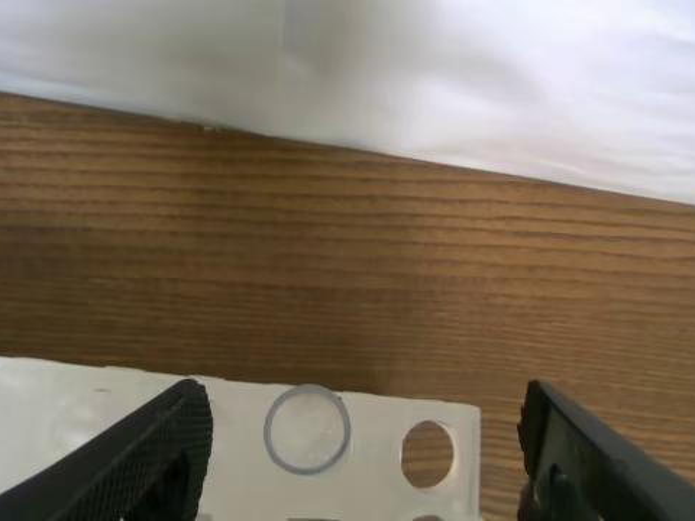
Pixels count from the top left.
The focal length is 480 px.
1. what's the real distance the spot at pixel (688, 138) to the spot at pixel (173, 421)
Straight line: 0.277 m.
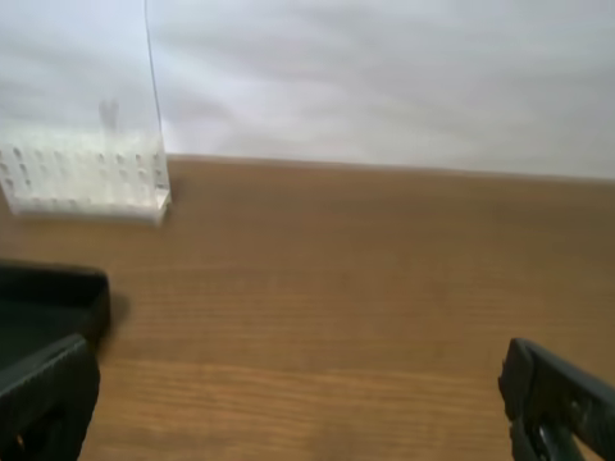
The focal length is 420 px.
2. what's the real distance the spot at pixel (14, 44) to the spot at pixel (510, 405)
Straight line: 0.698 m.
